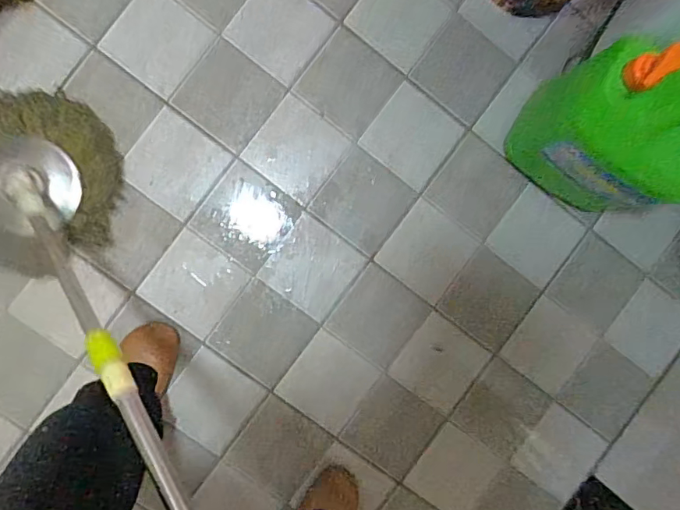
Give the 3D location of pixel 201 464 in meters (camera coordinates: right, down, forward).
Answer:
(-0.237, 0.360, 0.871)

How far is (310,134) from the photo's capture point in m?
0.900

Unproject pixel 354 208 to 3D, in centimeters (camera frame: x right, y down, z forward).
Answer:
(2.7, -8.4, 91.3)

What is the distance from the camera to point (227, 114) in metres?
0.883

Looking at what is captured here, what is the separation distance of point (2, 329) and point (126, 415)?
17.17 inches

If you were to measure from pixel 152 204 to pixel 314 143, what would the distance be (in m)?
0.302

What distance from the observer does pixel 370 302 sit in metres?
0.916

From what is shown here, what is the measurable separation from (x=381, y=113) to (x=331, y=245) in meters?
0.259

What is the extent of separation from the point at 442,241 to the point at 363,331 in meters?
0.218

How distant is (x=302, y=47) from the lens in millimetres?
894

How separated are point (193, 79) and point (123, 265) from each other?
341 millimetres

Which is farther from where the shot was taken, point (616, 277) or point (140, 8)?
point (616, 277)

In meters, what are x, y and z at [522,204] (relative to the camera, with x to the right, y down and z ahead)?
(0.347, -0.095, 0.944)

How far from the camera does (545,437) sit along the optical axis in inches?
42.14

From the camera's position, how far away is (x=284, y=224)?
0.899m

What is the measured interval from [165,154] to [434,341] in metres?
0.583

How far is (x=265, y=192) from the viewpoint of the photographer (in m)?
0.894

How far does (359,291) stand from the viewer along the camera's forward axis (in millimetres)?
915

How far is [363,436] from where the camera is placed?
0.915 meters
